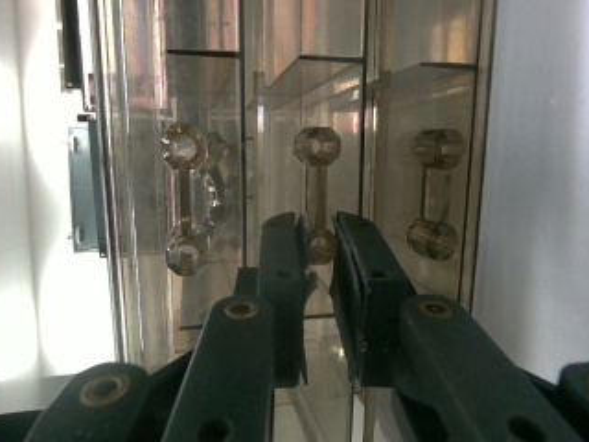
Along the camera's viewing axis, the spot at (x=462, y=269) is 0.112 metres out.
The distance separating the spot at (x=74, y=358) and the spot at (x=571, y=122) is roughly 3.523 metres.
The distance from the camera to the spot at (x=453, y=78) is 0.115 metres.
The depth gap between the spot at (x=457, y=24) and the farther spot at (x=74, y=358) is 2.851 metres.
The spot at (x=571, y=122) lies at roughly 0.094 metres from the camera.
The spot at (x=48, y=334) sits 2.905 metres from the camera.
